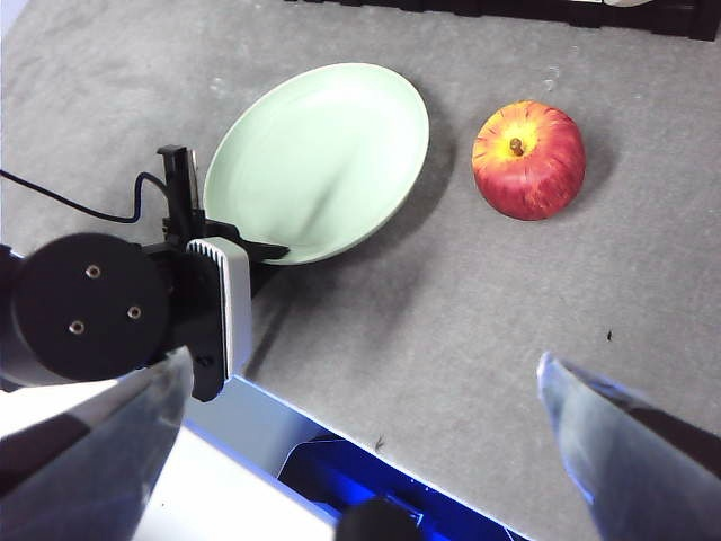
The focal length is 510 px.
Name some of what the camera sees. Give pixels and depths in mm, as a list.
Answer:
- apple (528,158): 308 mm

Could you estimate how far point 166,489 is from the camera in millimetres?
383

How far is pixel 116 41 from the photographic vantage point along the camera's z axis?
62.6 cm

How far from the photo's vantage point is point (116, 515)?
0.321 feet

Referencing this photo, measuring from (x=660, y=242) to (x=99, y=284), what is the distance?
1.046 feet

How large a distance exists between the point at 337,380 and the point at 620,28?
33.9 cm

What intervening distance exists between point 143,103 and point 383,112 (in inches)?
11.78

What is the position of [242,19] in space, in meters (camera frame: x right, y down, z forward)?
(-0.137, -0.270, 0.553)

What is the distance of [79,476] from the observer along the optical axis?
0.086 metres

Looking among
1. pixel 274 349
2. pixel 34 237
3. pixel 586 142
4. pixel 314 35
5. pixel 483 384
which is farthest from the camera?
pixel 34 237

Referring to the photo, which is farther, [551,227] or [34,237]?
[34,237]

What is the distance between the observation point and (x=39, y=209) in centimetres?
56.4

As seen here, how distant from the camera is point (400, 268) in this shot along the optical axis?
38.2cm

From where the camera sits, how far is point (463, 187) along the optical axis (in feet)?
1.270

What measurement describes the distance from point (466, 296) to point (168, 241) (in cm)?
19.8

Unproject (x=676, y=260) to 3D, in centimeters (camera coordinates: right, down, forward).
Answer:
(19.0, -0.5, 31.5)

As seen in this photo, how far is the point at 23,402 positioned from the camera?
1.526 feet

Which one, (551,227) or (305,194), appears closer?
(551,227)
